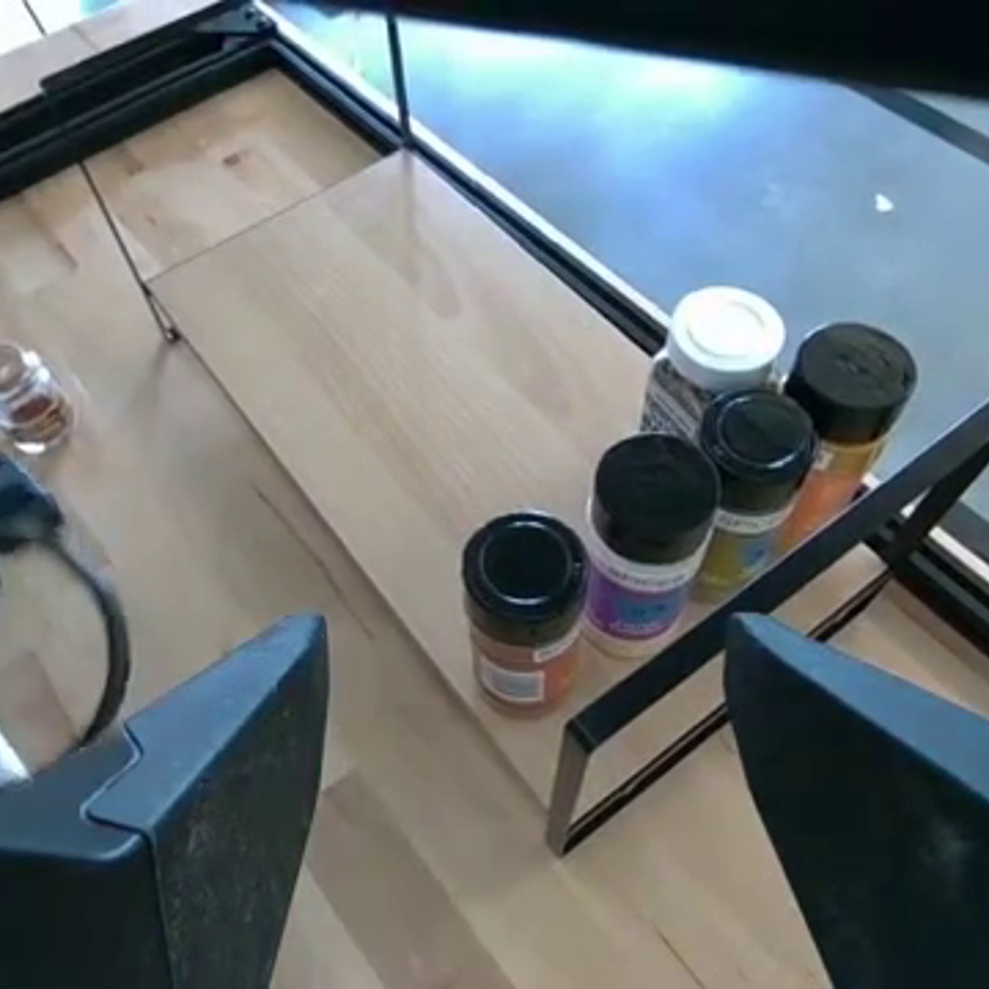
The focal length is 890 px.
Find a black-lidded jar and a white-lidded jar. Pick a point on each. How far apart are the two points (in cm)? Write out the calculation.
Black-lidded jar: pixel (756, 435), depth ≈ 33.1 cm
White-lidded jar: pixel (715, 358), depth ≈ 35.0 cm
Difference in the image plane ≈ 3.3 cm
Depth difference = 35.0 − 33.1 = 1.9 cm
Distance = √(difference in the image plane² + depth difference²) = √(3.3² + 1.9²) = 3.8 cm
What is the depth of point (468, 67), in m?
2.08
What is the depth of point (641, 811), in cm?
40.7
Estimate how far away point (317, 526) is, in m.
0.50
